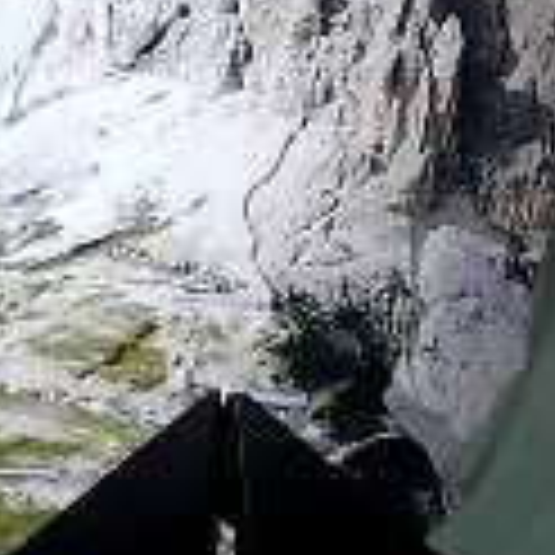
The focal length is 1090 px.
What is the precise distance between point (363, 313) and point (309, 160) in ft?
0.229

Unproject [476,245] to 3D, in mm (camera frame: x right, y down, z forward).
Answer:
(84, -13, 464)

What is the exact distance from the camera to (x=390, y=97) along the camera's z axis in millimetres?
438

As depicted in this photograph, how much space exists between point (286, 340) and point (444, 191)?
90 millimetres

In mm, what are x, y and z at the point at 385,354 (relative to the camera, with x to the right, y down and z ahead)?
(46, 32, 463)

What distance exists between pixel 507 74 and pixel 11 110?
0.663 ft

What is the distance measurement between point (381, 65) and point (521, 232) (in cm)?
9.7

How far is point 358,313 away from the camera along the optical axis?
0.455 m

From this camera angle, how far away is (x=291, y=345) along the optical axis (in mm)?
450

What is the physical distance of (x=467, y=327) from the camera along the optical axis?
1.546 feet

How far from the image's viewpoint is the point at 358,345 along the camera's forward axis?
1.505ft

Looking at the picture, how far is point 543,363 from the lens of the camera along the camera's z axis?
486 millimetres

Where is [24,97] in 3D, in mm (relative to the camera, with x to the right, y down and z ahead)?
(-93, -67, 394)

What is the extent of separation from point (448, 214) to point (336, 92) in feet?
0.237

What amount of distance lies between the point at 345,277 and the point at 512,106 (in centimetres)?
9.9

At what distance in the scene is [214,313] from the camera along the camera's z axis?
0.437 m

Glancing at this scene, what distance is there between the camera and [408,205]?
17.72 inches

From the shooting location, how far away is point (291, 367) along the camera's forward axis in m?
0.452
